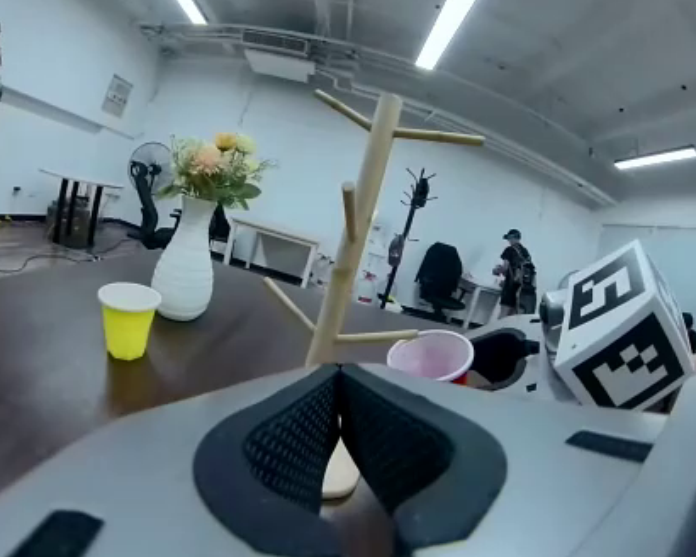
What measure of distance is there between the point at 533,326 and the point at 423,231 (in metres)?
3.44

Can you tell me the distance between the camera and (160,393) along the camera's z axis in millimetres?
228

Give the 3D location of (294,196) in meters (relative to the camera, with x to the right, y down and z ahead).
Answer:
(-0.720, -1.103, 3.277)

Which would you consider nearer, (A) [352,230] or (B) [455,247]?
(A) [352,230]

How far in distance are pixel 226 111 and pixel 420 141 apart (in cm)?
284.5

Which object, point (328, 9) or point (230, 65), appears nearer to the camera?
point (328, 9)

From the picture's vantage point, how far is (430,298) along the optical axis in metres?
3.15

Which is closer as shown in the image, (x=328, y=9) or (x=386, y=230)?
(x=328, y=9)

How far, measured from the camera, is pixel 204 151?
301 mm

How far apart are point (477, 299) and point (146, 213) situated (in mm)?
4143

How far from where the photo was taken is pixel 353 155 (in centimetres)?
321.5

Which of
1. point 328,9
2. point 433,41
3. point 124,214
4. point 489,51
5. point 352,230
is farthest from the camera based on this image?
point 124,214

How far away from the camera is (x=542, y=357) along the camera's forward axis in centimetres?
15.9

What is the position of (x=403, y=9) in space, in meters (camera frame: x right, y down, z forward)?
(0.656, -2.849, 1.842)

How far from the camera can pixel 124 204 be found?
10.201 feet

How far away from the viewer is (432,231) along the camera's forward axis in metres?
3.45

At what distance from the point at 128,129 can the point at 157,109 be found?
557mm

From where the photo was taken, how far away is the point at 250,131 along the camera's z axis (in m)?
3.07

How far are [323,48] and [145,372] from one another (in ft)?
12.08

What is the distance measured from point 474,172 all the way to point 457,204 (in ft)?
1.87

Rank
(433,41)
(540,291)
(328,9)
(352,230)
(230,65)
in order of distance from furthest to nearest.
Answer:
(540,291), (230,65), (328,9), (433,41), (352,230)

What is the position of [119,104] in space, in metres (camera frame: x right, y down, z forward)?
(-3.222, -2.331, 2.296)

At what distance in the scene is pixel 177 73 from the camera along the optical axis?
273.8 cm
